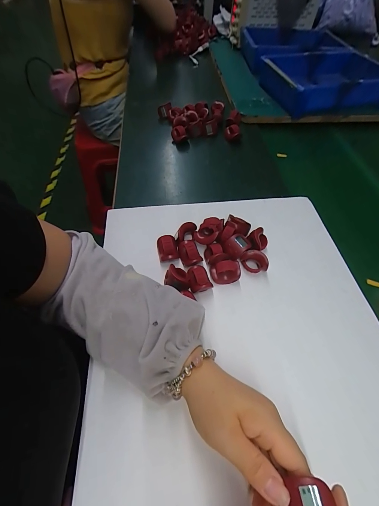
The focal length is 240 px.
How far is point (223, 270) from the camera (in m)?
0.331
